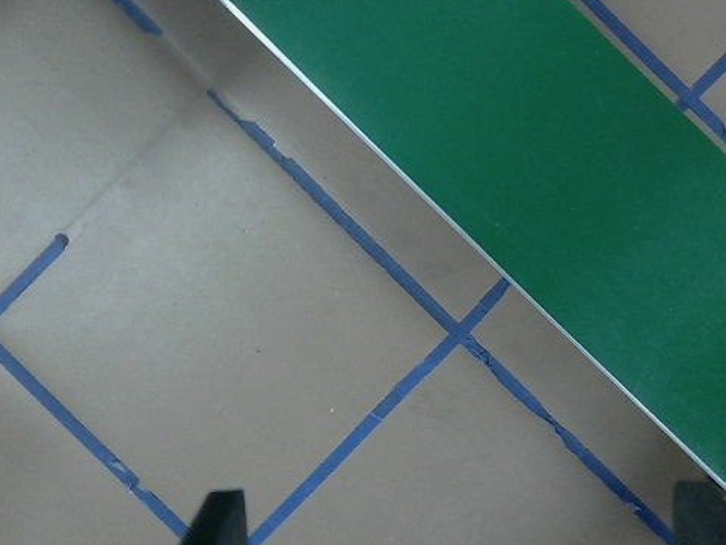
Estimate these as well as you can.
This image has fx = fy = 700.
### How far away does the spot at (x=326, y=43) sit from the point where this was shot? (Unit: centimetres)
It's roughly 42.9 cm from the lens.

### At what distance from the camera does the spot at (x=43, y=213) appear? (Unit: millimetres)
I'd estimate 513 mm.

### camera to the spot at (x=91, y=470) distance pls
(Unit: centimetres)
Approximately 51.8 cm.

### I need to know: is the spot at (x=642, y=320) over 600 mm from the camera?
no

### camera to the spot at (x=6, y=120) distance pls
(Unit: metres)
0.512 m.

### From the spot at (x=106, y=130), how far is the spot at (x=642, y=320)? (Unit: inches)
About 15.3 in.

